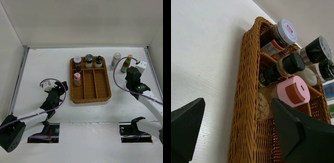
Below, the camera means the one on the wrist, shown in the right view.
Calculate the distance from the brown wicker divided tray located at (246, 105) to the pink-capped jar located at (293, 92). I need it in meters. ~0.079 m.
The point at (303, 53) and the brown wicker divided tray located at (246, 105): which is further from the camera? The point at (303, 53).
What is the Euclidean distance between the point at (273, 10) and the point at (302, 135)? I need it in meters. ~0.571 m.
Could you check which is nearer to the camera, the pink-capped jar located at (293, 92) or the point at (260, 93)? The pink-capped jar located at (293, 92).
